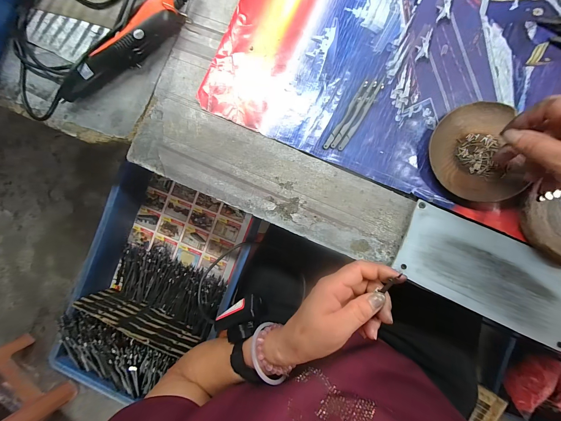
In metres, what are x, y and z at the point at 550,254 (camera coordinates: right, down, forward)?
(0.293, 0.047, 0.266)

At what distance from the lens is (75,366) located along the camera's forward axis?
46.8 centimetres

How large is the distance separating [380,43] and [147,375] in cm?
64.1

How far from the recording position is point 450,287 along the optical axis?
28.7 centimetres

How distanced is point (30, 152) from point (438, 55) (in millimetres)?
1501

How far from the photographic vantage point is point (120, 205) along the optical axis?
495 millimetres

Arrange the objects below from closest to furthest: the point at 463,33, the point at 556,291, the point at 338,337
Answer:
the point at 338,337
the point at 556,291
the point at 463,33

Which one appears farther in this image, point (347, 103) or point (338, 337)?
point (347, 103)

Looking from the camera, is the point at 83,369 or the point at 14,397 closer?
the point at 83,369

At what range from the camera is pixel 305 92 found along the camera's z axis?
0.326 meters

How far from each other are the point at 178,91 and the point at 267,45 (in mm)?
139

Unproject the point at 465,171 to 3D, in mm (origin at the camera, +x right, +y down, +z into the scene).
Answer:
(220, -46, 293)

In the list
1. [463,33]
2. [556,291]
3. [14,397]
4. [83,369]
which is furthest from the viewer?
[14,397]

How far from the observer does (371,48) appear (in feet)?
1.037

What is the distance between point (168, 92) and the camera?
13.75 inches

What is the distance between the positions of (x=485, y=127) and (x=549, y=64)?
104 mm

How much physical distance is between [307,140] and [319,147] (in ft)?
0.062

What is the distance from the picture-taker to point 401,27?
31.3 cm

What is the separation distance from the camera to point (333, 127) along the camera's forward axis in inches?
12.42

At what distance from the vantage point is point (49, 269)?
110.5 centimetres

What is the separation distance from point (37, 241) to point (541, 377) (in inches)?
75.03

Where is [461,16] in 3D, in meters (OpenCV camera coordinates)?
(0.226, -0.242, 0.306)

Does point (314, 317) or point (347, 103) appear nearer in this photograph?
point (314, 317)
